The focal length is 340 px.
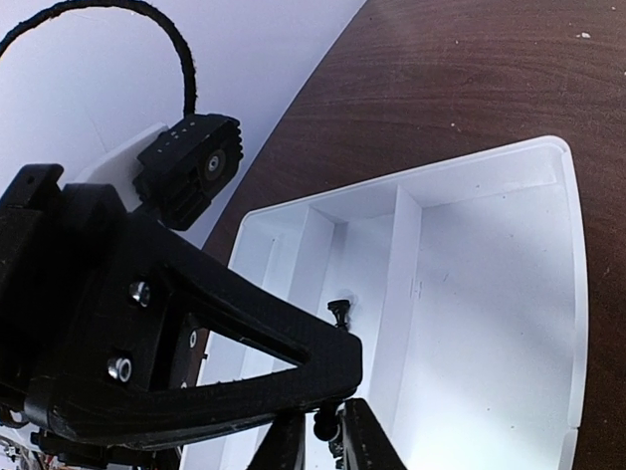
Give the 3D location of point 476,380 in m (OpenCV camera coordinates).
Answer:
(0.085, 0.076, 0.151)

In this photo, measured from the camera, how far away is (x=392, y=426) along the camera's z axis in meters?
0.17

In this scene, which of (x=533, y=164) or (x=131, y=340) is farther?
(x=533, y=164)

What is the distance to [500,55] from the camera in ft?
0.74

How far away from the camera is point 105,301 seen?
2.87 inches

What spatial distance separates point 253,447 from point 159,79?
1.483ft

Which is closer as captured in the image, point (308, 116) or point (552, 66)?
point (552, 66)

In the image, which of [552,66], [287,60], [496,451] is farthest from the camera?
[287,60]

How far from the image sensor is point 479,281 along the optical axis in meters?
0.17

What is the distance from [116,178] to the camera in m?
0.12

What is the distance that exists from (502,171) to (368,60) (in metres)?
0.27

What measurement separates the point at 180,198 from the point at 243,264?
174 mm

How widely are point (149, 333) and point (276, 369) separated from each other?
189 millimetres

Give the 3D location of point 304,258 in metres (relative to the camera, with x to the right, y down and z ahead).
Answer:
(-0.007, 0.018, 0.254)

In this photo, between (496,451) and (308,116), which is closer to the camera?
(496,451)

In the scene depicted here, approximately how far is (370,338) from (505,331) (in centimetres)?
8.7

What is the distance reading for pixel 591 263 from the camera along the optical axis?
13.3 centimetres

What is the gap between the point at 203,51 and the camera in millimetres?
416

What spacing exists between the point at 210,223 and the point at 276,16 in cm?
33.8

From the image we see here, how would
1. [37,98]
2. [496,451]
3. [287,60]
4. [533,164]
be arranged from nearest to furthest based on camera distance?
[496,451] < [533,164] < [37,98] < [287,60]

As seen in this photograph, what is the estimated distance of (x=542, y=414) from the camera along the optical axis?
0.12m

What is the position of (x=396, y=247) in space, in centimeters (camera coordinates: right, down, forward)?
(4.9, 0.7, 19.5)

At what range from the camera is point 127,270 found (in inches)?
3.17
